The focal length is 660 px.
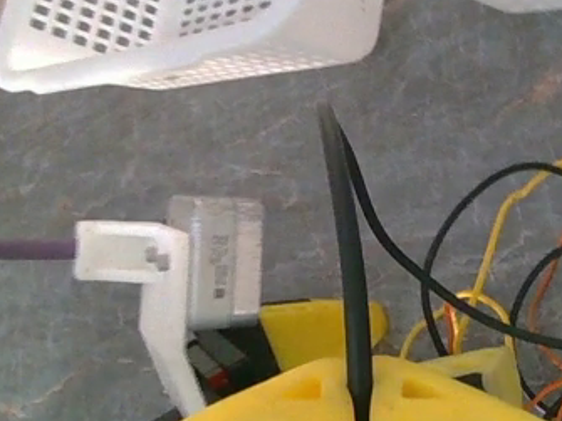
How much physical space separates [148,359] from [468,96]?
0.255 metres

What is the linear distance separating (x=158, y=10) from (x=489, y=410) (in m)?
0.458

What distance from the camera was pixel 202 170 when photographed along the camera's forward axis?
0.440 m

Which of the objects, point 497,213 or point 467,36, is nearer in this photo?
point 497,213

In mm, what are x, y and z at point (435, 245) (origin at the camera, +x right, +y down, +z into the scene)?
(76, 17, 319)

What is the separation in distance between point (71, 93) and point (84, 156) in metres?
0.071

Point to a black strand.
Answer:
[348,250]

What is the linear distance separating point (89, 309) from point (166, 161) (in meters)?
0.115

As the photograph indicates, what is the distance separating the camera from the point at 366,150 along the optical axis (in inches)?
14.14

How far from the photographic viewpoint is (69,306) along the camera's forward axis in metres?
0.495

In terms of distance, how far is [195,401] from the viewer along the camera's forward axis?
217mm

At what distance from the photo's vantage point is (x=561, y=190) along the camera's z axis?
285mm

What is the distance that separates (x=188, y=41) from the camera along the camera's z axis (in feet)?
0.988

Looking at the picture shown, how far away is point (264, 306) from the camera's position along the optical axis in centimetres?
32.2

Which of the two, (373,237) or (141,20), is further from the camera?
(141,20)

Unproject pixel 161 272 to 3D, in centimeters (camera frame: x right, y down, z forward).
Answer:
(-3.7, 1.9, 22.0)

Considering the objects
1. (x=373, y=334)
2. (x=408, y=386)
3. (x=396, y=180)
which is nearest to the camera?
(x=408, y=386)

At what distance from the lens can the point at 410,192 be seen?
336 millimetres
